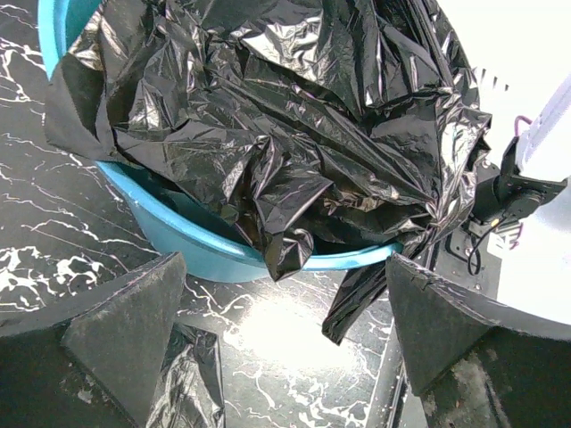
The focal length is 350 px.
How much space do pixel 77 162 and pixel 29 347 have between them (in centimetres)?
39.9

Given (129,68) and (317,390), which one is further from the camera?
(317,390)

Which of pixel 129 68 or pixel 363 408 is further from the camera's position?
pixel 363 408

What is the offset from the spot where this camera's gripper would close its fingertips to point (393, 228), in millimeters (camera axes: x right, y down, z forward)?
(52, -14, 16)

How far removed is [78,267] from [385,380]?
1.276ft

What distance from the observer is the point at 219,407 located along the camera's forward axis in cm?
36.8

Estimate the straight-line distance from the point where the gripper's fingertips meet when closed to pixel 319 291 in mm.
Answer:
311

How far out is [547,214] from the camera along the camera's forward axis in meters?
0.63

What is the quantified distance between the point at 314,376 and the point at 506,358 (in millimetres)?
383

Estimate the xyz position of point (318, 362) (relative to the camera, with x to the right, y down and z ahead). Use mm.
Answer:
(39, 176, 421)

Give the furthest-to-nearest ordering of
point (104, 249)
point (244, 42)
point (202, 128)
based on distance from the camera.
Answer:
1. point (104, 249)
2. point (244, 42)
3. point (202, 128)

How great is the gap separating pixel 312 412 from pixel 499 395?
38.3cm

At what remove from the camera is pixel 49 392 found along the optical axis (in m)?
0.07

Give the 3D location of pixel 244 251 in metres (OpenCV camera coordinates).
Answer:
(-0.018, 0.015, 0.147)

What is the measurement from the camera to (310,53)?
0.20 meters

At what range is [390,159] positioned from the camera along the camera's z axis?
0.611ft

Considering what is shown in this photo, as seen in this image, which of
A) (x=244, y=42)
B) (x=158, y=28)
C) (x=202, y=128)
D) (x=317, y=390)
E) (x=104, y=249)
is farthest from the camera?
(x=317, y=390)

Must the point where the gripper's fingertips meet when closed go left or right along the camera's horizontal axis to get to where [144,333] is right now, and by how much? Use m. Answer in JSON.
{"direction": "left", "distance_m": 0.043}

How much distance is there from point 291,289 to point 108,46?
0.34 m

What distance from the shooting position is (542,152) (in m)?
0.40

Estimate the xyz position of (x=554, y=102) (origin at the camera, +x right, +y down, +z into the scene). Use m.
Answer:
(0.286, -0.122, 0.367)

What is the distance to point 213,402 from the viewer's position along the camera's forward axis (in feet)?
1.20

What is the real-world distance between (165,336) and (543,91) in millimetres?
856

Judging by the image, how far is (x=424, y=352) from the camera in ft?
0.35

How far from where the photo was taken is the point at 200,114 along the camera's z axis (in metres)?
0.16

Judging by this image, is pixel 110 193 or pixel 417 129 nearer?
pixel 417 129

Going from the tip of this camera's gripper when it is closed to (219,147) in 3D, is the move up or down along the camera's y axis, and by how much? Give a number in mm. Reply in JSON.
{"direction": "up", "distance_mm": 46}
